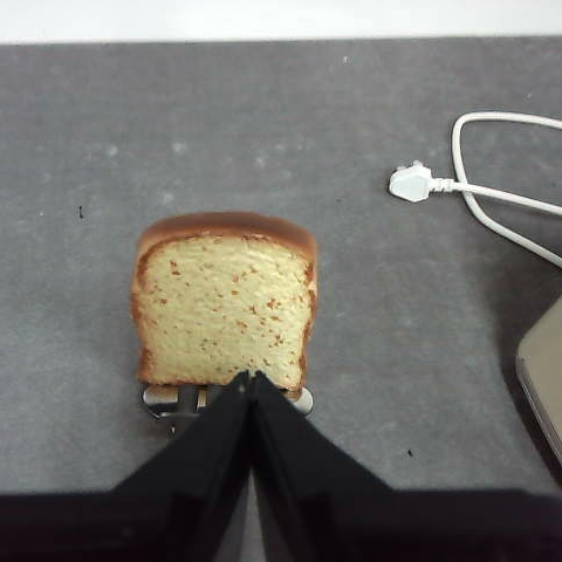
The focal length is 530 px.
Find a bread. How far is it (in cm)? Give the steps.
Position in the image: (224, 281)
Opposite edges: (131, 294), (316, 303)
Size in pixels = sqrt((316 - 131)**2 + (303 - 294)**2) = 185 px
True size ~ 10.6 cm
Depth = focal length * true size / size in pixels = 530 * 10.6 / 185 = 30.4 cm
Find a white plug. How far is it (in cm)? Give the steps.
Position in the image: (411, 182)
Opposite edges: (396, 171), (429, 193)
Size in pixels = sqrt((429 - 396)**2 + (193 - 171)**2) = 40 px
True size ~ 3.7 cm
Depth = focal length * true size / size in pixels = 530 * 3.7 / 40 = 49.0 cm
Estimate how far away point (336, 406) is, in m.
0.372
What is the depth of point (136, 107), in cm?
56.4
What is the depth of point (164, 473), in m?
0.084
